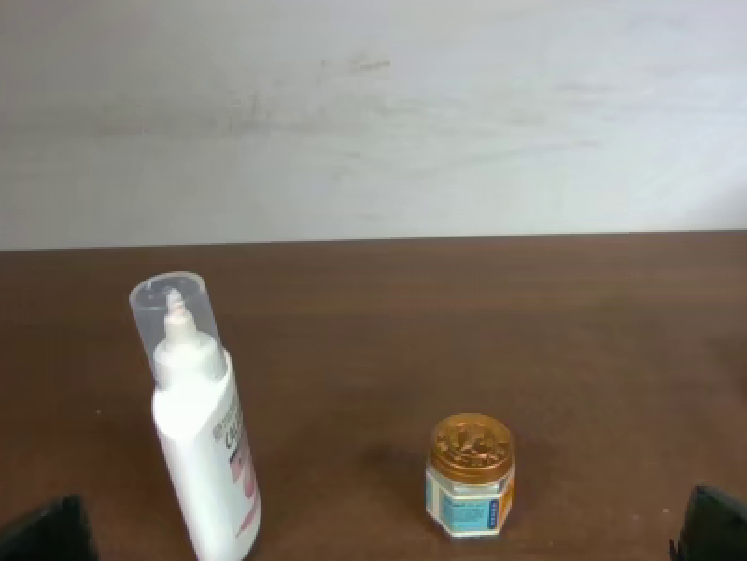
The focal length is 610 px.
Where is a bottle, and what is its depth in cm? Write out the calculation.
Position in the image: (197, 406)
Edge pixels: (158, 429), (240, 412)
Apparent size = √((240 - 158)² + (429 - 412)²) = 84 px
True size ≈ 3.3 cm
Depth = focal length × true size / apparent size = 610 × 3.3 / 84 = 24.0 cm
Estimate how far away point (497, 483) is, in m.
0.282
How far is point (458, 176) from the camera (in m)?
0.594
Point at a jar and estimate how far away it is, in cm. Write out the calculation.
Position in the image: (471, 459)
Edge pixels: (470, 414), (470, 535)
Apparent size = 535 - 414 = 121 px
True size ≈ 5.9 cm
Depth = focal length × true size / apparent size = 610 × 5.9 / 121 = 29.7 cm
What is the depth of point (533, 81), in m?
0.548
